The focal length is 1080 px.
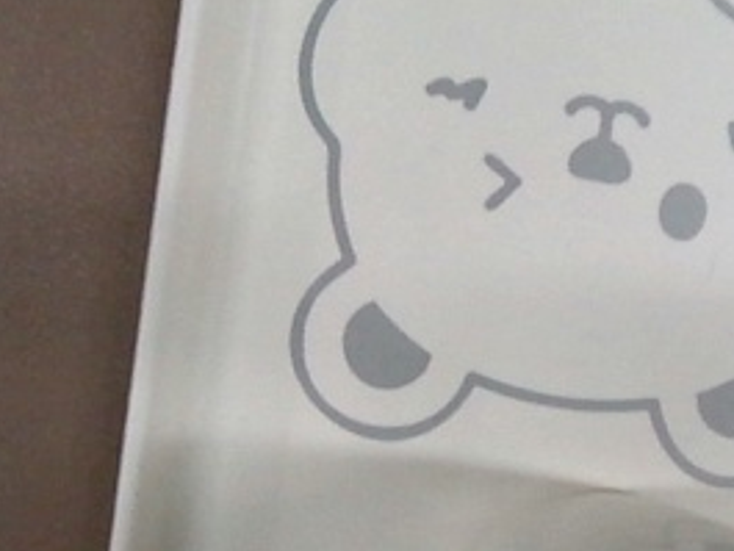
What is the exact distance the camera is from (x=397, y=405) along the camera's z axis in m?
0.183

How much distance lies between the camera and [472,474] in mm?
183

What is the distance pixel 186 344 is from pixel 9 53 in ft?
0.187

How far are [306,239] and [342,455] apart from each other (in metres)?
0.037

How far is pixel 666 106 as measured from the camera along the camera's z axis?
0.592ft

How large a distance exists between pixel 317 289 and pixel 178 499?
0.043 meters

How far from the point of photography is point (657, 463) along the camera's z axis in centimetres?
18.1

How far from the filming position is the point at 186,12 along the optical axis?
17.2 cm

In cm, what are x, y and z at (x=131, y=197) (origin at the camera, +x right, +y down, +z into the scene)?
(-3.9, -1.3, 18.8)

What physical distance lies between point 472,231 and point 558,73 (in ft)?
0.099

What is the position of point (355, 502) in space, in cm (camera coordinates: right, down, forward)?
(-0.2, 3.9, 18.3)

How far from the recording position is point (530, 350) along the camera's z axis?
0.182 m

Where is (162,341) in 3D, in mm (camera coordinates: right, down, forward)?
(-33, 11, 179)

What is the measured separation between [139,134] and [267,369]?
4.5 cm

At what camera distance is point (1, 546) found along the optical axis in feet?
0.620

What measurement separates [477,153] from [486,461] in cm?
5.2

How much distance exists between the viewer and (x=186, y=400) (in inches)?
7.21

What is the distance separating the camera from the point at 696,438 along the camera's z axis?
181 millimetres
